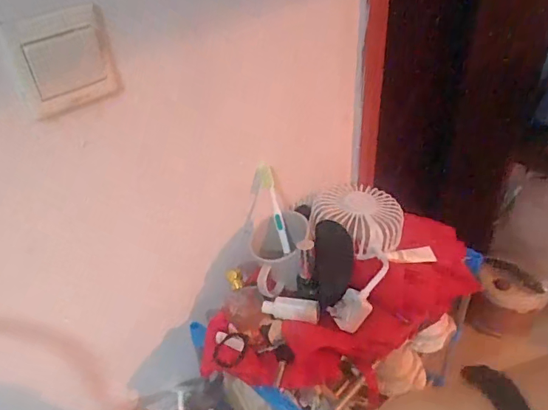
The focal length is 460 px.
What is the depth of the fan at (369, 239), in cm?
68.1
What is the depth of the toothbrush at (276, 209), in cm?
68.0
